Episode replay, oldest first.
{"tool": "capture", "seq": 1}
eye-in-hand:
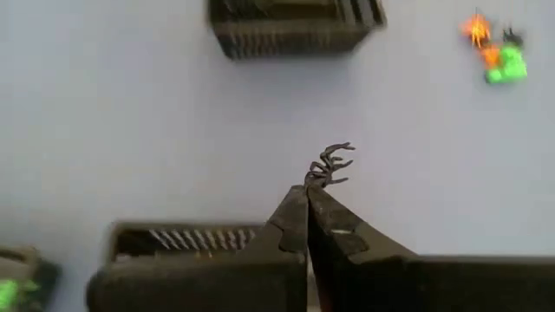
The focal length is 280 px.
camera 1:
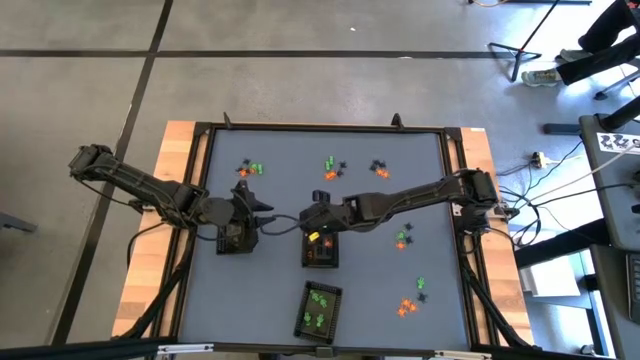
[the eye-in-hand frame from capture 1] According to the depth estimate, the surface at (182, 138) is 25 centimetres from the camera.
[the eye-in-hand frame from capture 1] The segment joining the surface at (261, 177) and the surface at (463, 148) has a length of 19 centimetres.
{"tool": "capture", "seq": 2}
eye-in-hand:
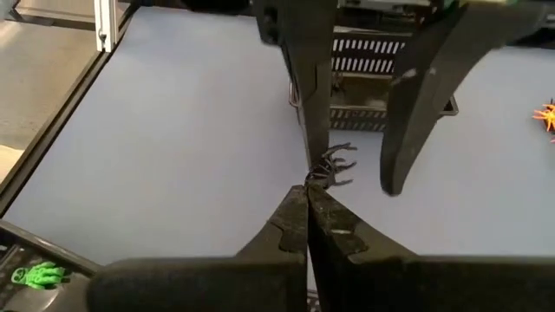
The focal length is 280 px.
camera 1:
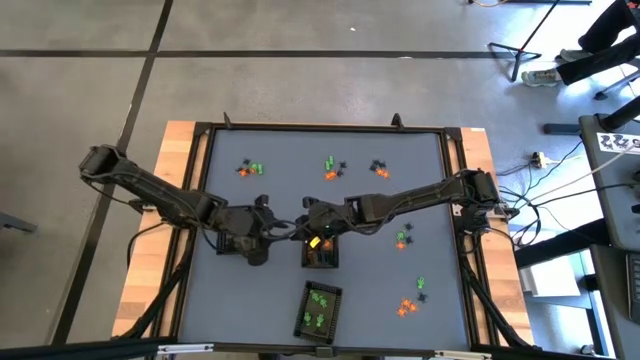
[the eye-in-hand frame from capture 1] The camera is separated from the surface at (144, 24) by 29 centimetres.
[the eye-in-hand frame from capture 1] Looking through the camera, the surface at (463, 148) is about 27 centimetres away.
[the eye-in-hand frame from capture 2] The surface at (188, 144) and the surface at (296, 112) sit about 12 centimetres from each other.
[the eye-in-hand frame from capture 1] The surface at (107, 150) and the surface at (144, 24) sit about 14 centimetres from each other.
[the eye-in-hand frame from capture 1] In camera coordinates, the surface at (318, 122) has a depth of 26 centimetres.
